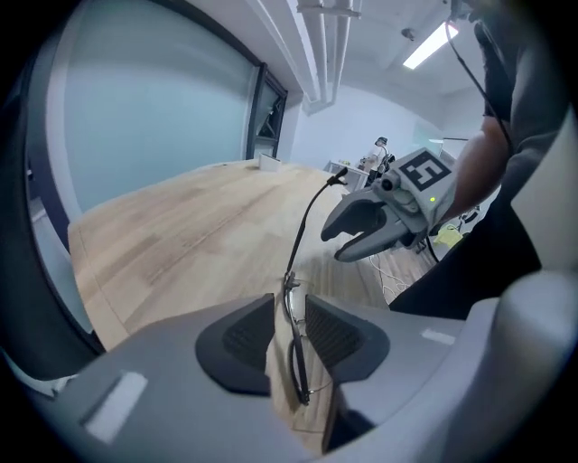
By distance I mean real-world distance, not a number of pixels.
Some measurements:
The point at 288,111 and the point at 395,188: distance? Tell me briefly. Around 297 cm, point to point.
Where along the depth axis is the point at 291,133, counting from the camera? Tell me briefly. It's roughly 233 cm from the lens.
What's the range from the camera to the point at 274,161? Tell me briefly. Around 73 cm.
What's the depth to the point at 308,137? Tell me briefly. Maybe 290 cm.
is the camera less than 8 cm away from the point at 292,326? No
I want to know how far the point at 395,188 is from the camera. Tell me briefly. 15 cm from the camera.
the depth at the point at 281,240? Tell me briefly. It's 26 cm away.
